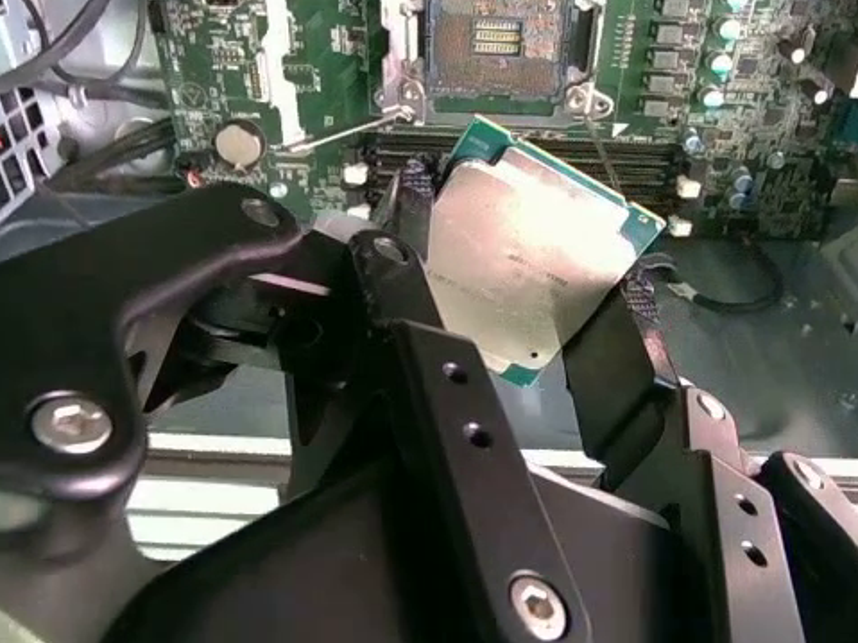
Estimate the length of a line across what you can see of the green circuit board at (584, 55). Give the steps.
Physical span ≈ 27.8 cm
Edge pixels: (160, 55), (823, 55)
Span in pixels = 823 − 160 = 663 px
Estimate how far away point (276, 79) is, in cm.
24.9
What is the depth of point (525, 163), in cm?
14.0
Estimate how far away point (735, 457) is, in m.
0.11
